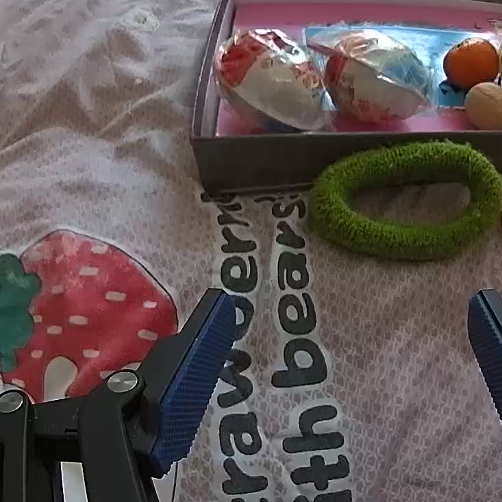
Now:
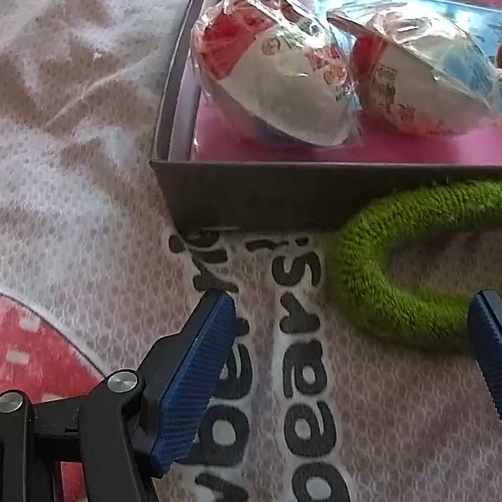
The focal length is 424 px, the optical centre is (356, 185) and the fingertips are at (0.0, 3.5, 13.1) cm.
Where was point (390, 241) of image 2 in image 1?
[350, 182]
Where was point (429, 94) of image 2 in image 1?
[377, 89]
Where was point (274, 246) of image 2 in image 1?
[274, 199]
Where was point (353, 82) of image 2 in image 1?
[324, 86]
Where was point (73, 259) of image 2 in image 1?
[132, 210]
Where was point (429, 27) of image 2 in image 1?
[376, 44]
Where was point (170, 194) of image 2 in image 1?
[202, 167]
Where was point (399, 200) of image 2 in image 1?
[355, 156]
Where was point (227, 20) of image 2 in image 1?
[237, 48]
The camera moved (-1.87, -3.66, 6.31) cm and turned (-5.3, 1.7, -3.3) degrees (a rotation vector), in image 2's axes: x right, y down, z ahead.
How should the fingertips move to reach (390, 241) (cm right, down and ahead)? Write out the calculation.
In image 1: (350, 182)
Lens distortion: small
Corrected for the turn = (350, 182) rotated by (5.3, -1.7, 3.3) degrees = (339, 142)
Shift in y = 142 - 241 = -99 px
Pixels from centre = 142 - 185 = -43 px
Depth = (focal length · move down - pixels from centre · move ahead) / shift = (424 · (-3.66) - (-43) · 6.31) / (-99) = (-1551.84 - (-271.33)) / (-99) = -1280.51 / (-99) = 12.9 cm
Right of the camera = (x - centre x) · depth / focal length = (390 - 356) · 12.9 / 424 = 1.0 cm
Down from the camera = (y - centre y) · depth / focal length = (241 - 185) · 12.9 / 424 = 1.7 cm
Offset = (right, down, depth) - fingertips = (1.0, 1.7, 12.9) - (0.0, 3.5, 13.1) = (1.0, -1.8, -0.2) cm
Between the fingers? maybe
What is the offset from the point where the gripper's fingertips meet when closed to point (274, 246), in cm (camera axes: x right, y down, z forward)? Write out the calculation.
In image 1: (274, 199)
Lens distortion: small
Corrected for the turn = (274, 199) rotated by (5.3, -1.7, 3.3) degrees = (261, 155)
Shift in y = 155 - 246 = -91 px
Pixels from centre = 155 - 185 = -30 px
Depth = (focal length · move down - pixels from centre · move ahead) / shift = (424 · (-3.66) - (-30) · 6.31) / (-91) = (-1551.84 - (-189.3)) / (-91) = -1362.54 / (-91) = 15.0 cm
Right of the camera = (x - centre x) · depth / focal length = (274 - 356) · 15.0 / 424 = -2.9 cm
Down from the camera = (y - centre y) · depth / focal length = (246 - 185) · 15.0 / 424 = 2.2 cm
Offset = (right, down, depth) - fingertips = (-2.9, 2.2, 15.0) - (0.0, 3.5, 13.1) = (-2.9, -1.3, 1.9) cm
Between the fingers? no
